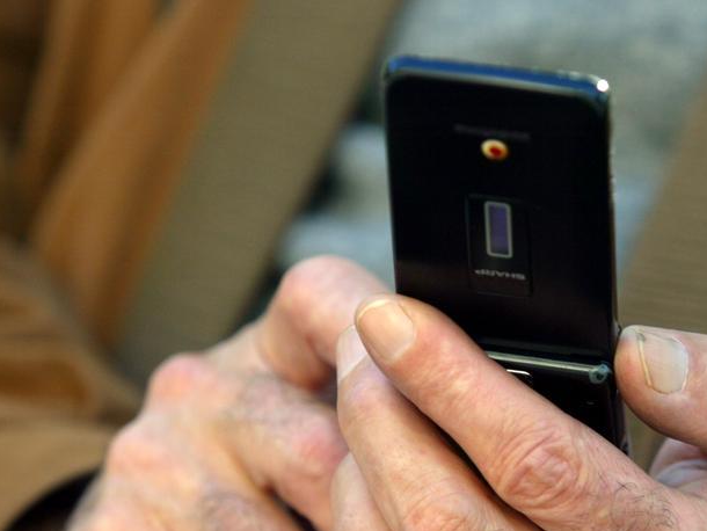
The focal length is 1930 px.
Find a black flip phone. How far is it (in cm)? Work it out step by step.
Location: (510, 219)
Edges: (445, 60), (624, 448)
Size in pixels = √((624 - 445)² + (448 - 60)²) = 427 px
Real size ≈ 9.4 cm
Depth = focal length × real size / size in pixels = 1930 × 9.4 / 427 = 42.5 cm
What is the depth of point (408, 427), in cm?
45.1
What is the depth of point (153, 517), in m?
0.552
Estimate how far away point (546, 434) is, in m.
0.437
